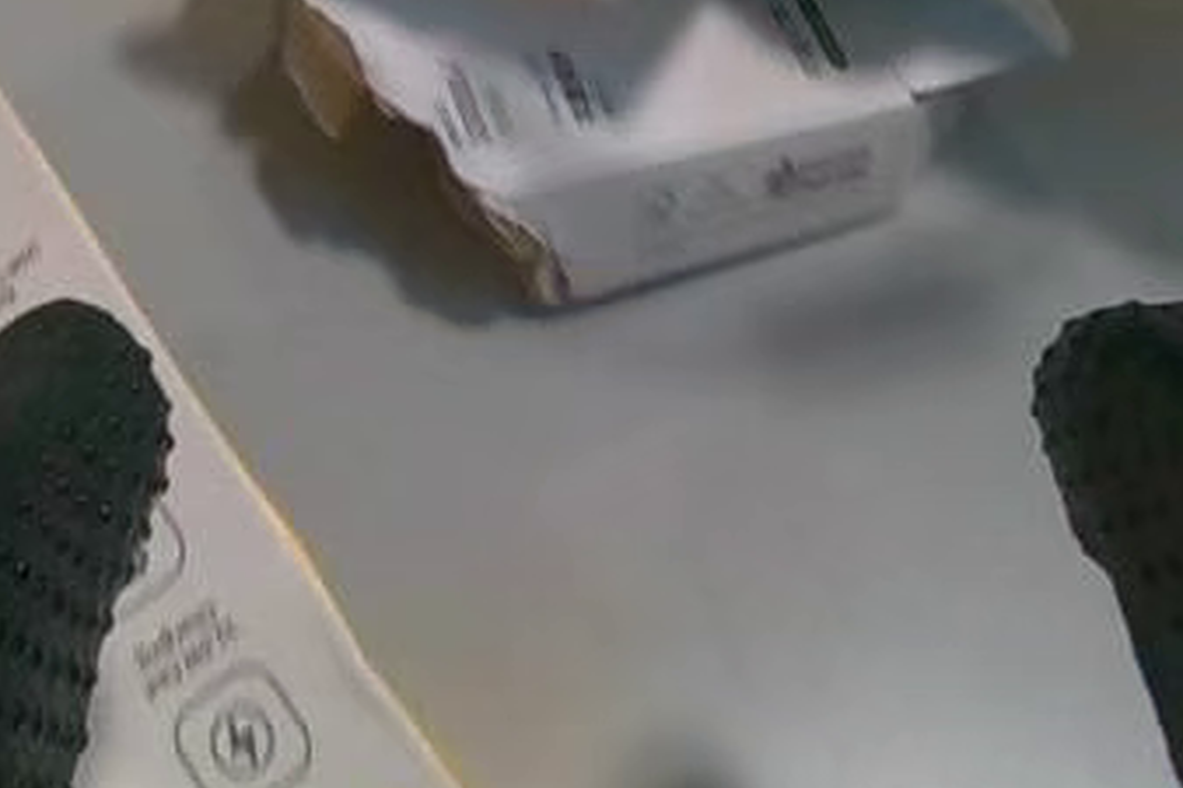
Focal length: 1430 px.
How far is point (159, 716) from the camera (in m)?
0.146
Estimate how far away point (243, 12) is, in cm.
24.6
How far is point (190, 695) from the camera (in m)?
0.146
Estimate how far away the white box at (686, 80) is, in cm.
21.8
